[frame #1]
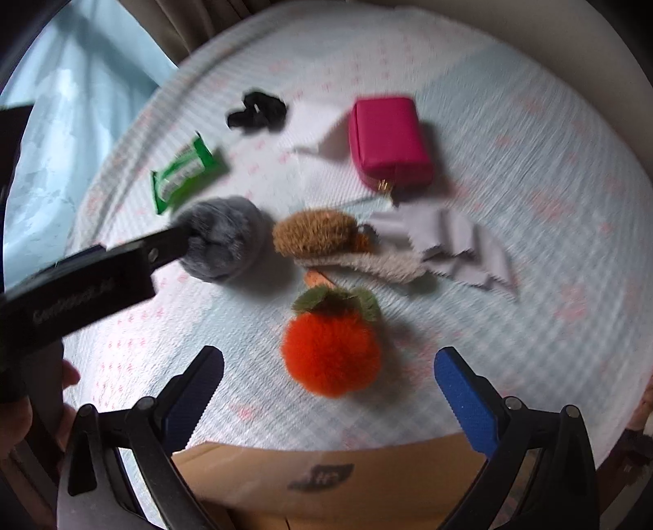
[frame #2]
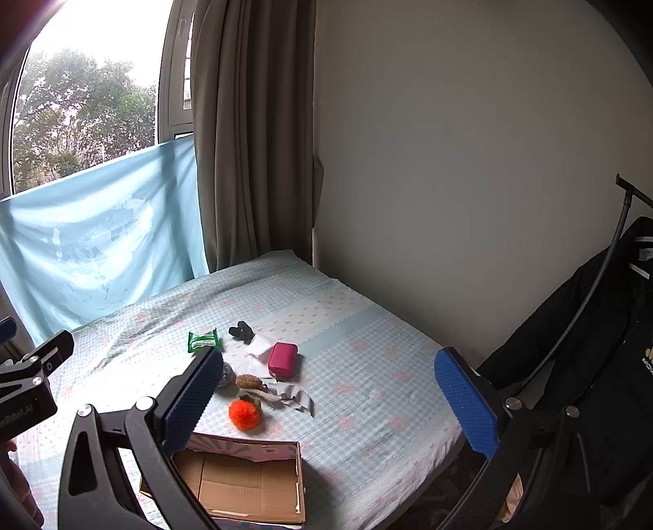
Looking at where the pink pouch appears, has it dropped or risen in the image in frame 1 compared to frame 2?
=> risen
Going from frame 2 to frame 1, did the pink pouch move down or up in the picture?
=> up
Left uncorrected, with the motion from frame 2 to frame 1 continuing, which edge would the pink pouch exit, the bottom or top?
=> top
